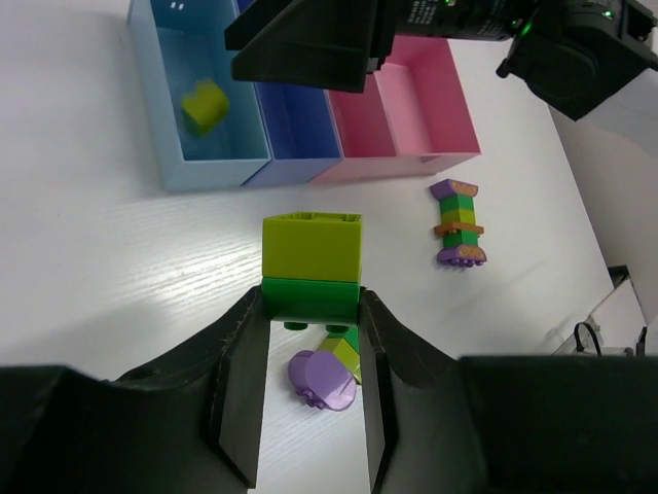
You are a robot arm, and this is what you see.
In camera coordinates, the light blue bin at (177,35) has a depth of 38.4 centimetres.
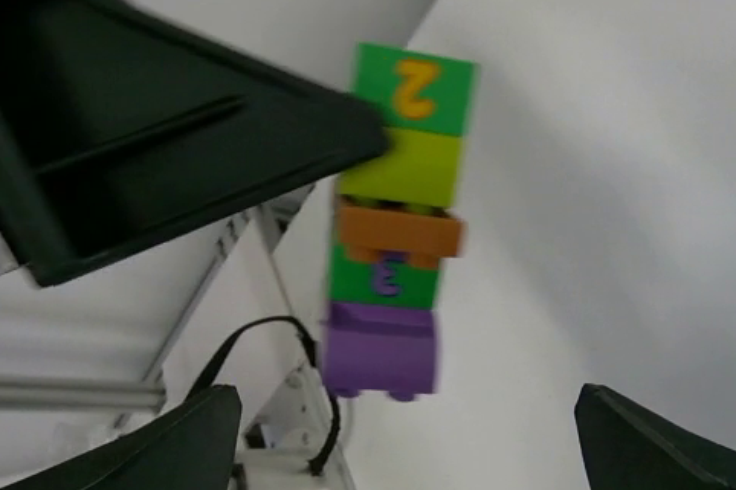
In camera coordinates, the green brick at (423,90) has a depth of 15.4 centimetres.
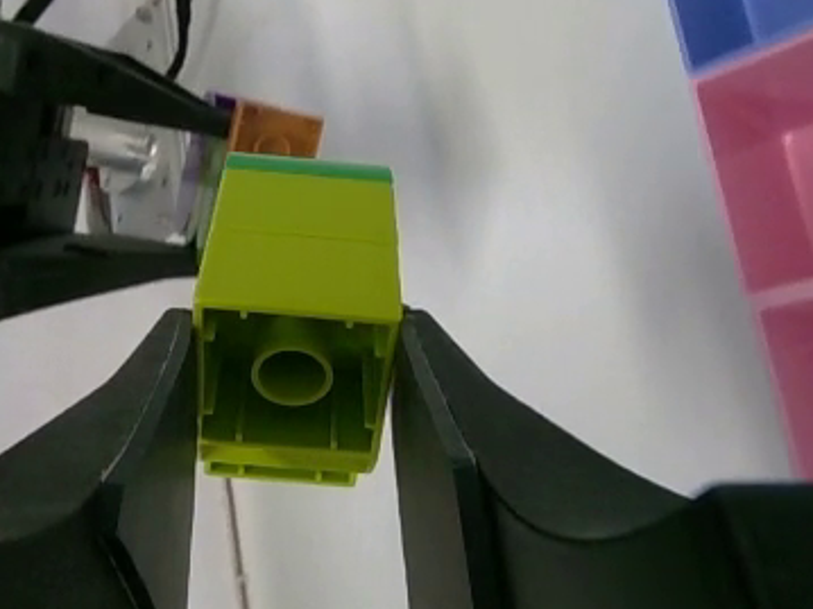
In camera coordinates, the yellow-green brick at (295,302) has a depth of 13.5 centimetres.
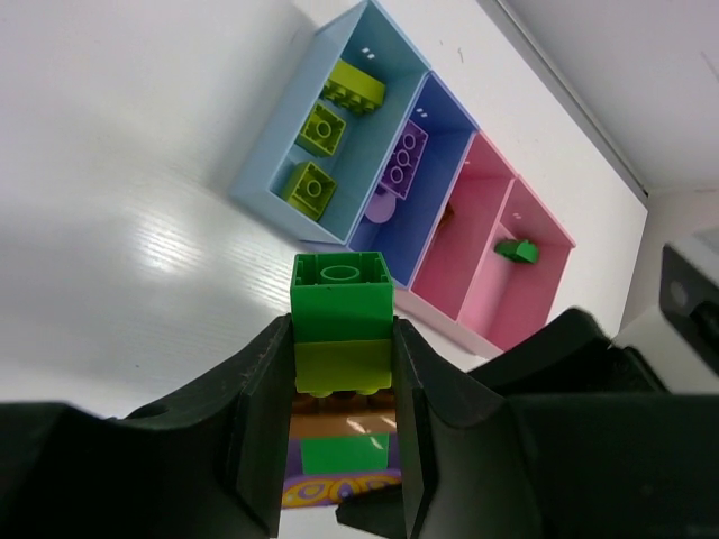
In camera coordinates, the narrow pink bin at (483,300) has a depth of 54.3 centimetres.
